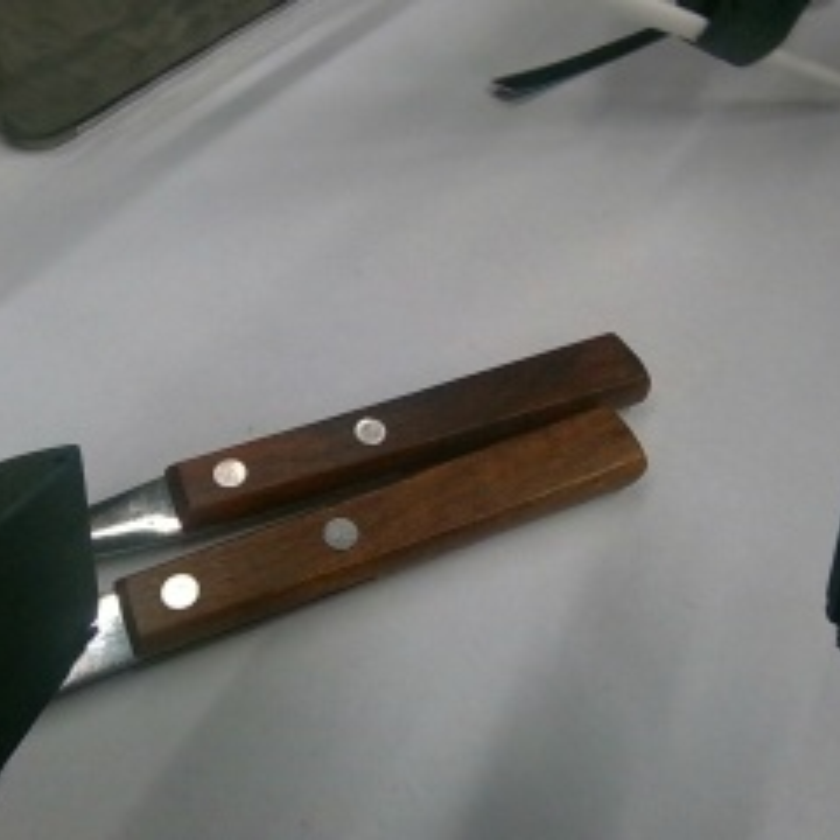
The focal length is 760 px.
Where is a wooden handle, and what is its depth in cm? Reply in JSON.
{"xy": [547, 467], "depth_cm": 14.3}
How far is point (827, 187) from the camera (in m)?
0.226
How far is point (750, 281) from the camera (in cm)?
19.7
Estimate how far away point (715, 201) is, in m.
0.216
